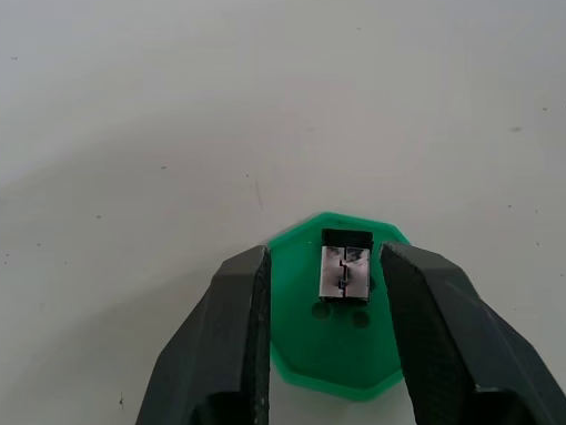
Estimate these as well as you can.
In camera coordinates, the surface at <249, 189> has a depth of 149 mm.
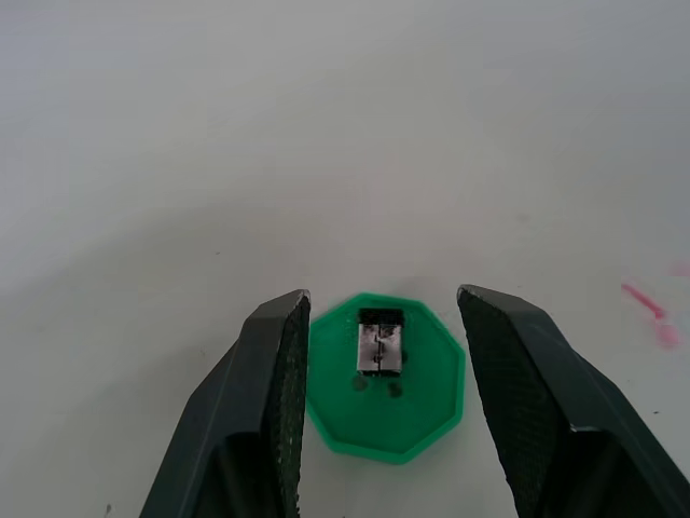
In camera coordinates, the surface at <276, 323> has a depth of 74 mm.
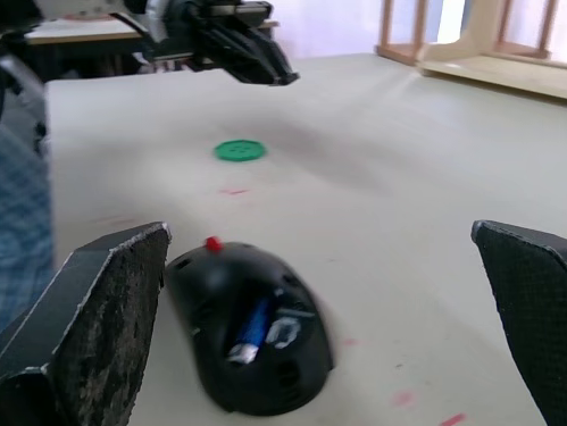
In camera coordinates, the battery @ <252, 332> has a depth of 192 mm.
